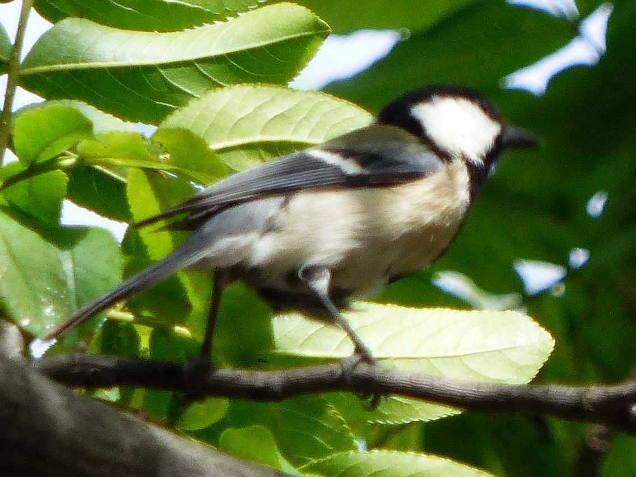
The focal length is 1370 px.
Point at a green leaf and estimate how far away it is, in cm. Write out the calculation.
Location: (170, 59)
Edges: (20, 76), (320, 41)
Size in pixels = √((320 - 20)² + (76 - 41)²) = 302 px
Real size ≈ 7.2 cm
Distance from the camera = focal length × real size / size in pixels = 1370 × 7.2 / 302 = 32.7 cm
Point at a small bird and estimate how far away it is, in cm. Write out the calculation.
Location: (339, 212)
Edges: (46, 338), (523, 132)
Size in pixels = √((523 - 46)² + (338 - 132)²) = 520 px
Real size ≈ 14.2 cm
Distance from the camera = focal length × real size / size in pixels = 1370 × 14.2 / 520 = 37.4 cm
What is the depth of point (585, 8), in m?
0.435
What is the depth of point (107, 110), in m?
0.327
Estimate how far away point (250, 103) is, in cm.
31.9
